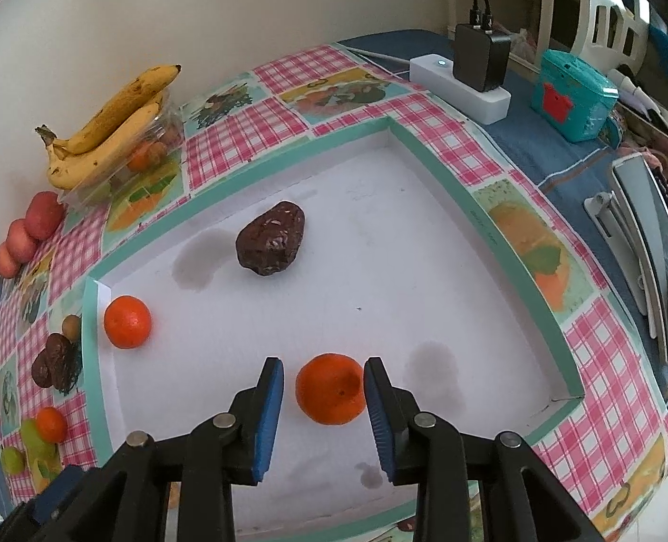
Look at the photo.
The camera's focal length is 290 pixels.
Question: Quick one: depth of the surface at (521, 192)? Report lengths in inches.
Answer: Estimated at 7.7in.

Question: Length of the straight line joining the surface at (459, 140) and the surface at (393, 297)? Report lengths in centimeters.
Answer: Best guess: 16.0cm.

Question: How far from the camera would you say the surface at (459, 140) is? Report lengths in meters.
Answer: 0.222m or so.

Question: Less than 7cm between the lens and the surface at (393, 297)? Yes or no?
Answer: no

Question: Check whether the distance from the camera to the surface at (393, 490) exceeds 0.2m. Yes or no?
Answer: no

